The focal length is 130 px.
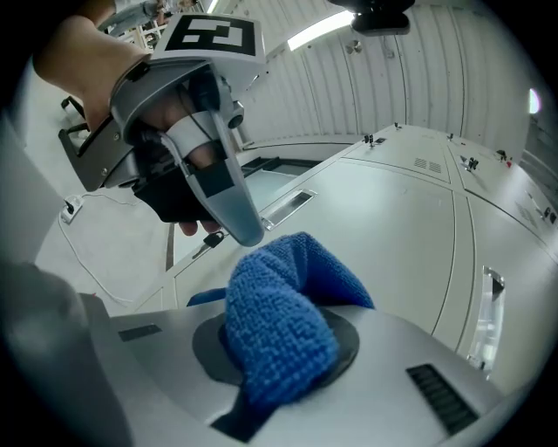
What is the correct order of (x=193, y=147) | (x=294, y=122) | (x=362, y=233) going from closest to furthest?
(x=193, y=147)
(x=362, y=233)
(x=294, y=122)

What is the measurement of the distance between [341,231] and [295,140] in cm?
324.6

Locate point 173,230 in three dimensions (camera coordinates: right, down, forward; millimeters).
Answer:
(-1401, 96, 1453)

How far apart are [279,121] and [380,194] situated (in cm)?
355.9

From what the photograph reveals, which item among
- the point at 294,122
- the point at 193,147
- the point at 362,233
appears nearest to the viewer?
the point at 193,147

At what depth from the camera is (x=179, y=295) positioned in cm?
15.2

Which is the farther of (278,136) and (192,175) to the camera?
(278,136)

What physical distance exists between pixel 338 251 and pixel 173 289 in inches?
9.66

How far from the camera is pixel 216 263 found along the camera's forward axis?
0.181 m

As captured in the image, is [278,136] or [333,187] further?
[278,136]

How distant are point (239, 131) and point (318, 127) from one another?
3098 millimetres

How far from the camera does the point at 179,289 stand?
0.526ft

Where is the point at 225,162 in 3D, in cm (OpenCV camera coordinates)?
(-3.2, -3.5, 7.0)

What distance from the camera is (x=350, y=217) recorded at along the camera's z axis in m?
0.162

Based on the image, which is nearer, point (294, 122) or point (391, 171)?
point (391, 171)

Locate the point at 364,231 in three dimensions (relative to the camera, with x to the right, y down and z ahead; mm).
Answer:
(99, 11, 140)

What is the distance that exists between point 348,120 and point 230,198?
8.636ft

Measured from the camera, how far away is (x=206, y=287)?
0.154m

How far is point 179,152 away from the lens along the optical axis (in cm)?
6.4

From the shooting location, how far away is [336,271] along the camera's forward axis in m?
0.072

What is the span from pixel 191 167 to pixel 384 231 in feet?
0.627

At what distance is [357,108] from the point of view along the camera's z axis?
1485 millimetres

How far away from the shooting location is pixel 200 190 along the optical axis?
7.1 centimetres
